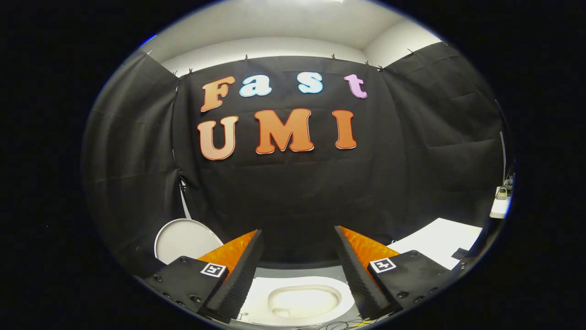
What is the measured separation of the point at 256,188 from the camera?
1.025 m

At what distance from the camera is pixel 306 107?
1032 millimetres

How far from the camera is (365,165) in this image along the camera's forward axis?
110.1 cm

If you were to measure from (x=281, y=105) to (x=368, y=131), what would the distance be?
0.726m

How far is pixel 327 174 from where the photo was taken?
1070 millimetres

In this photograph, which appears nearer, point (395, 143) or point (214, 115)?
point (214, 115)

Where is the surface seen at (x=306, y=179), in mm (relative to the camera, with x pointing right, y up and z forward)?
(63, -67, 1054)

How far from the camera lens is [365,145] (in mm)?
1098

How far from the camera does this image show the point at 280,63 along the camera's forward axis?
3.360ft

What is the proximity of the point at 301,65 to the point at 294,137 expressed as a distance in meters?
0.842

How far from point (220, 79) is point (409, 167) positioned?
188.0cm

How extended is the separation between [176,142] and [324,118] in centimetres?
119.5

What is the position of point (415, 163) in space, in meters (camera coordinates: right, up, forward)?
(1.023, 0.076, 0.994)

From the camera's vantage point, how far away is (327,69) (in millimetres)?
1063

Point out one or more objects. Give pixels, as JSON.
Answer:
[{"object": "toilet", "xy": [302, 300]}, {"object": "white slab", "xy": [439, 240]}, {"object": "white oval panel", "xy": [185, 238]}]

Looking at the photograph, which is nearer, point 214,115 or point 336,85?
point 214,115

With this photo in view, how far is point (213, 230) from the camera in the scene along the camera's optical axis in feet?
3.580
